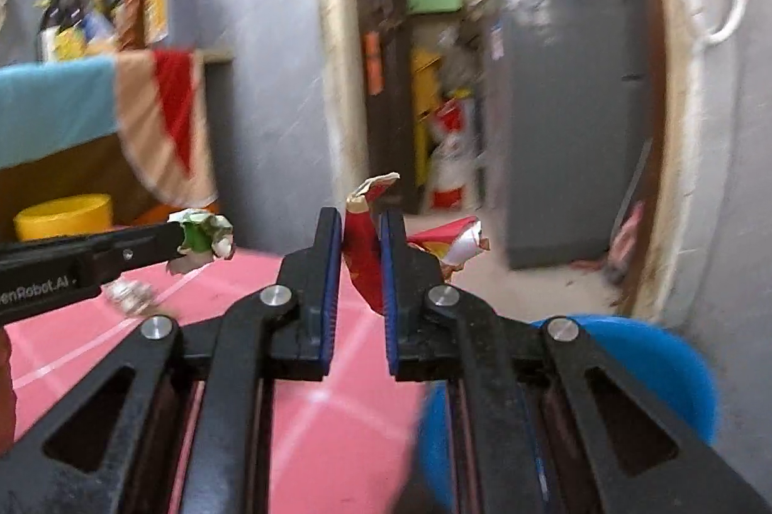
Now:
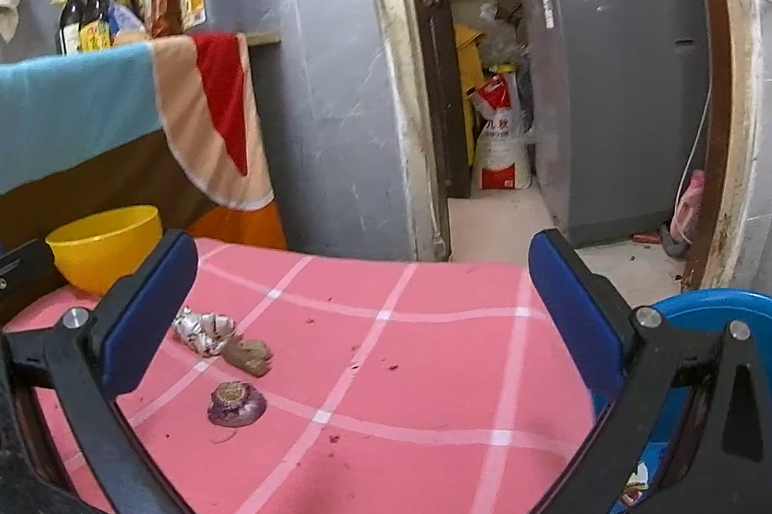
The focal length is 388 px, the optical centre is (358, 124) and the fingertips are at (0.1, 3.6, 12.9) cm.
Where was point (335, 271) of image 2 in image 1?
[244, 261]
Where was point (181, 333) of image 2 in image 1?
[111, 296]
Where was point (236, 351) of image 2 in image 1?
[152, 314]
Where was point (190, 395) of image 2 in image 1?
[110, 342]
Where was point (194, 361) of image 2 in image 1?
[119, 320]
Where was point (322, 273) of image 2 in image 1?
[234, 262]
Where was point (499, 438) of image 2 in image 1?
[318, 395]
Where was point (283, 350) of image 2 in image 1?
[188, 316]
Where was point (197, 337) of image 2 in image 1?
[124, 300]
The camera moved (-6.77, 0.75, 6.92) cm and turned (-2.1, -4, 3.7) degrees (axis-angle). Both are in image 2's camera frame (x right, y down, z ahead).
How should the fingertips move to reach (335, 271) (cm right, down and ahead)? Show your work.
In image 1: (244, 261)
Lens distortion: too large to triangulate
Estimated depth ~ 34.3 cm
Right of the camera ~ -2.2 cm
Down from the camera ~ 13.7 cm
Offset = (right, down, depth) - fingertips = (-2.2, 13.7, 34.3) - (0.1, 3.6, 12.9) = (-2.3, 10.1, 21.4) cm
Would the fingertips close on that exact spot? no
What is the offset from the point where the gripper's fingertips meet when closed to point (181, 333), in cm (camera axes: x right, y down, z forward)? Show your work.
In image 1: (111, 296)
Lens distortion: too large to triangulate
Estimated depth ~ 24.4 cm
Right of the camera ~ -13.6 cm
Down from the camera ~ 16.1 cm
Offset = (right, down, depth) - fingertips = (-13.6, 16.1, 24.4) - (0.1, 3.6, 12.9) = (-13.7, 12.5, 11.5) cm
Would the fingertips close on that exact spot? no
